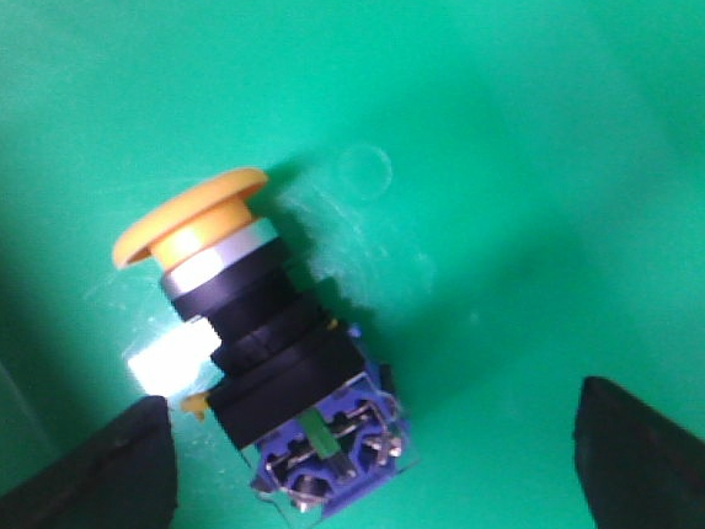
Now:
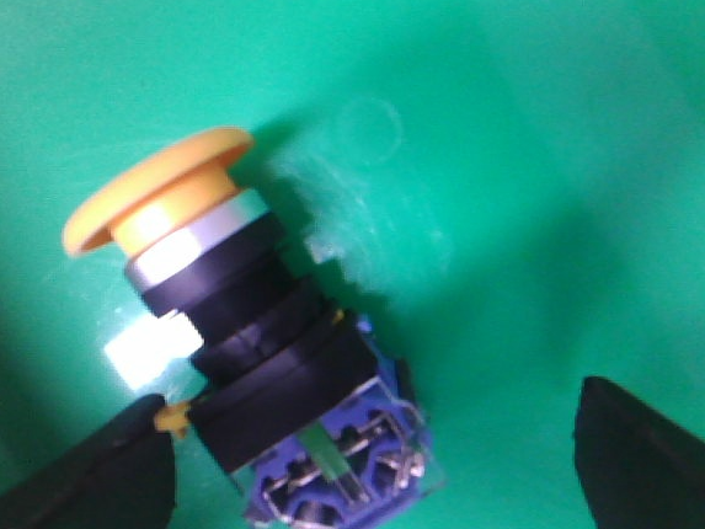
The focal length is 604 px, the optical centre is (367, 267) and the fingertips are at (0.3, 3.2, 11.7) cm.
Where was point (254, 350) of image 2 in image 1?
[264, 347]
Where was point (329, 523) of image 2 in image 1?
[321, 494]
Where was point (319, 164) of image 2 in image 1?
[322, 198]
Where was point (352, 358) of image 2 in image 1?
[344, 356]
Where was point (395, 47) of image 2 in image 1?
[389, 103]
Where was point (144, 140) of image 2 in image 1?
[177, 178]
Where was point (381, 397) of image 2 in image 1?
[367, 388]
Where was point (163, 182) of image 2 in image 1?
[196, 211]
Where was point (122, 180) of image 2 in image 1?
[163, 208]
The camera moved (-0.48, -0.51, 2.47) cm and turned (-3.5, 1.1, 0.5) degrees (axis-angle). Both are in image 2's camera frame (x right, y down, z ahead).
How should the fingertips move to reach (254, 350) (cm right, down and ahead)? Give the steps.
Same point in image 1: (264, 347)
Lens distortion: small
Without the rotation = (264, 347) rotated by (3.5, -1.1, -0.5) degrees = (253, 311)
Shift in y = 311 - 350 = -39 px
Pixels from centre = 311 - 267 = 44 px
Depth = (focal length × move down - pixels from centre × move ahead) / shift = (604 × (-0.51) - 44 × 2.47) / (-39) = (-308.04 - 108.68) / (-39) = -416.72 / (-39) = 10.7 cm
Right of the camera = (x - centre x) × depth / focal length = (254 - 367) × 10.7 / 604 = -2.0 cm
Down from the camera = (y - centre y) × depth / focal length = (350 - 267) × 10.7 / 604 = 1.5 cm
From the fingertips = (right, down, depth) - fingertips = (-2.0, 1.5, 10.7) - (0.3, 3.2, 11.7) = (-2.3, -1.7, -1.0) cm
Between the fingers? no
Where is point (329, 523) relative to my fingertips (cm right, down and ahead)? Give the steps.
Same point in image 1: (321, 494)
Lens distortion: small
Without the rotation = (321, 494) rotated by (3.5, -1.1, -0.5) degrees = (312, 454)
Shift in y = 454 - 523 = -69 px
Pixels from centre = 454 - 267 = 187 px
Depth = (focal length × move down - pixels from centre × move ahead) / shift = (604 × (-0.51) - 187 × 2.47) / (-69) = (-308.04 - 461.89) / (-69) = -769.93 / (-69) = 11.2 cm
Right of the camera = (x - centre x) × depth / focal length = (329 - 367) × 11.2 / 604 = -0.7 cm
Down from the camera = (y - centre y) × depth / focal length = (523 - 267) × 11.2 / 604 = 4.7 cm
From the fingertips = (right, down, depth) - fingertips = (-0.7, 4.7, 11.2) - (0.3, 3.2, 11.7) = (-1.0, 1.5, -0.5) cm
Between the fingers? maybe
